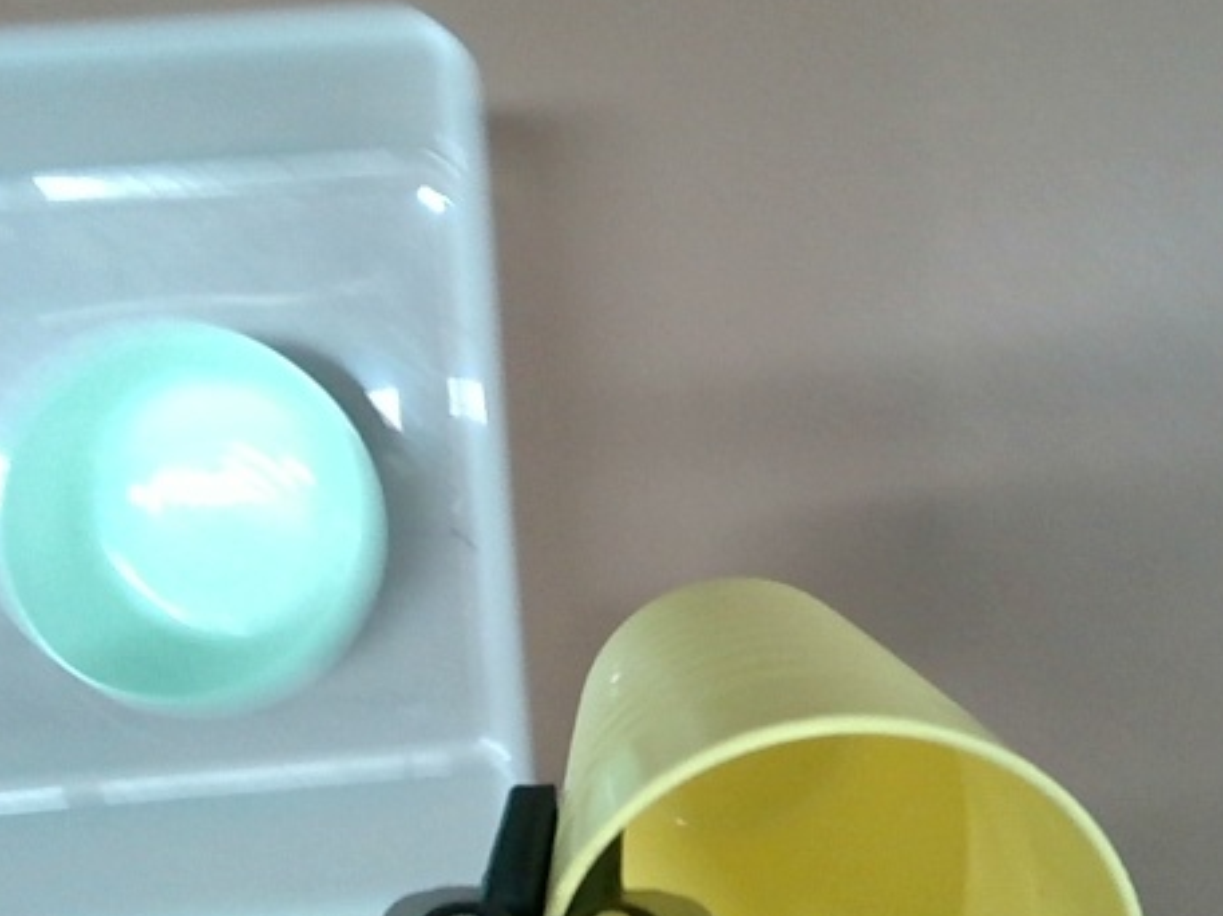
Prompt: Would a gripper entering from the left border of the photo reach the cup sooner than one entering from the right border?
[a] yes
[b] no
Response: b

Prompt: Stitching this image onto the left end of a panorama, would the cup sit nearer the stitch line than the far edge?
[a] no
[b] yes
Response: b

